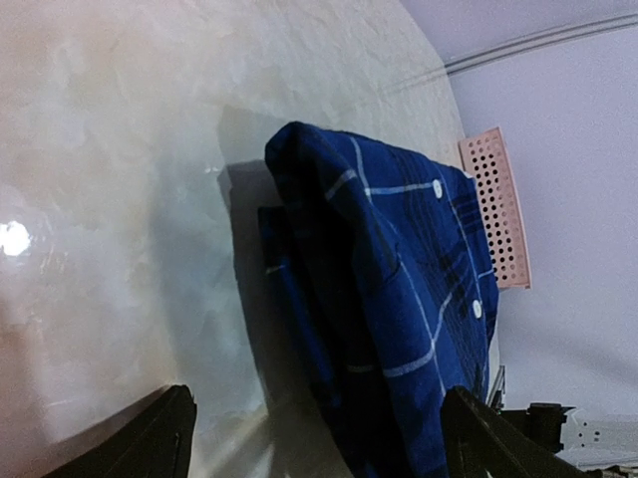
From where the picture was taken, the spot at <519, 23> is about 56 centimeters away.
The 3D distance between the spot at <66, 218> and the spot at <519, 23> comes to 85 centimeters.
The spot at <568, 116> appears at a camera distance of 59 centimeters.
